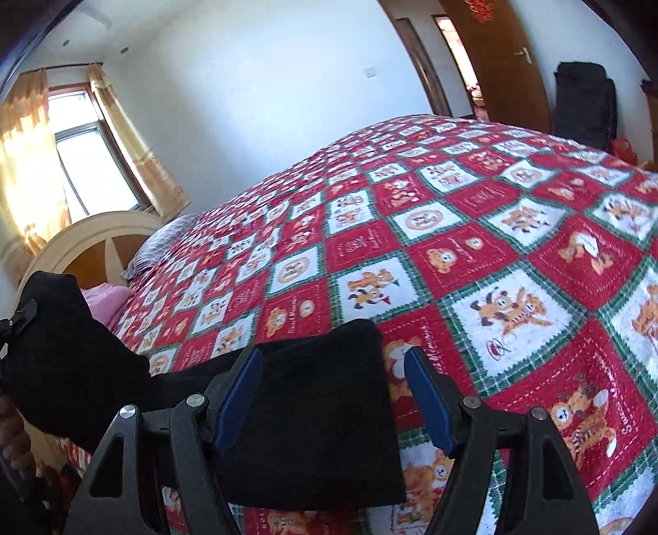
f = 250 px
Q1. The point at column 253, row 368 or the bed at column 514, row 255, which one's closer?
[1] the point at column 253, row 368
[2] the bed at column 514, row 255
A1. 1

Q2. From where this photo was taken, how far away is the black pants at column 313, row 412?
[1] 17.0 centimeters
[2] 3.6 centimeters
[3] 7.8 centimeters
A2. 1

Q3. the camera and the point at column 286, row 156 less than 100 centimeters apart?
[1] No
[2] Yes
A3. 1

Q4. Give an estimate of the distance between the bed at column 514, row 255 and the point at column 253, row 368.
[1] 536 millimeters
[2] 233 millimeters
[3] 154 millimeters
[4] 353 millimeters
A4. 2

